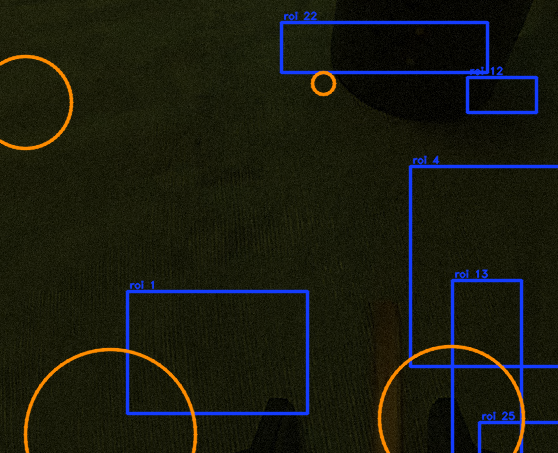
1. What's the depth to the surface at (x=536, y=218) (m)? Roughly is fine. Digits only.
0.16
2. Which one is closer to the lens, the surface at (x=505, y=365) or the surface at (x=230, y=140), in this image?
surface at (x=505, y=365)
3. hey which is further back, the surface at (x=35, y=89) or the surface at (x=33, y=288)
surface at (x=35, y=89)
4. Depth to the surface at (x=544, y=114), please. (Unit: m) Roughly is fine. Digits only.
0.19
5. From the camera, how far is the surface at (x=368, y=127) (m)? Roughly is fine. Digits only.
0.18
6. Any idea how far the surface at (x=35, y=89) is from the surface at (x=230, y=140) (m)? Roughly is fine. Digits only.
0.11
